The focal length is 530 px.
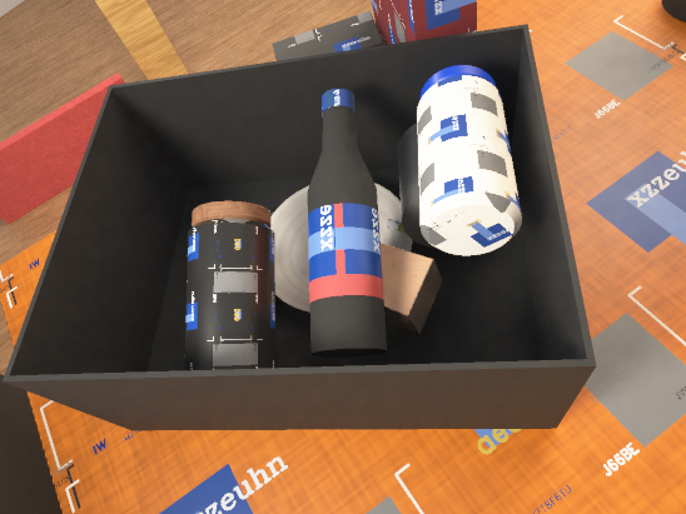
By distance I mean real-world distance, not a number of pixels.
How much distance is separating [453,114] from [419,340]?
0.707ft

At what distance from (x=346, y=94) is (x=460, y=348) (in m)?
0.26

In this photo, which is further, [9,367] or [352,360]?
[352,360]

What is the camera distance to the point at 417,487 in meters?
0.45

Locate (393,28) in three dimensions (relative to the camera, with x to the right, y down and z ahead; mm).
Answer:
(54, -243, 560)

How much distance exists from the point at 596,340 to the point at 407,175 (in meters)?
0.23

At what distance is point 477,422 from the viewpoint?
0.43 metres

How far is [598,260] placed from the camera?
0.51 metres

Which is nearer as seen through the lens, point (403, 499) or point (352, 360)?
point (403, 499)

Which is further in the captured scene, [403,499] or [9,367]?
[403,499]

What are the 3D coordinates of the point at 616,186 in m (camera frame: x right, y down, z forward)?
(0.284, -0.073, 0.545)

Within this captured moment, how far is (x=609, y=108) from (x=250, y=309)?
1.522 feet

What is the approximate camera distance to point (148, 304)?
1.844 feet

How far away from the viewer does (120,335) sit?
51.3 centimetres

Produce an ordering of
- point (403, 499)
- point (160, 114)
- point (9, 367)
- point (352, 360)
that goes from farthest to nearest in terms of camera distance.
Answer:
1. point (160, 114)
2. point (352, 360)
3. point (403, 499)
4. point (9, 367)

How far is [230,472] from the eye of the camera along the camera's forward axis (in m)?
0.48

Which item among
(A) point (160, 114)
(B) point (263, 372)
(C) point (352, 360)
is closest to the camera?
(B) point (263, 372)

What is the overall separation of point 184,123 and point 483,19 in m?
0.43

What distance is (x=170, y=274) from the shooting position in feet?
1.99

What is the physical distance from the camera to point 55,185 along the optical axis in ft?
6.43

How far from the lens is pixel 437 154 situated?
0.39 metres

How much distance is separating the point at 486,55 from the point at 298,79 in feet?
0.57

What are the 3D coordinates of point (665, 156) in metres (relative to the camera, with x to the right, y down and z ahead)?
(0.338, -0.105, 0.551)
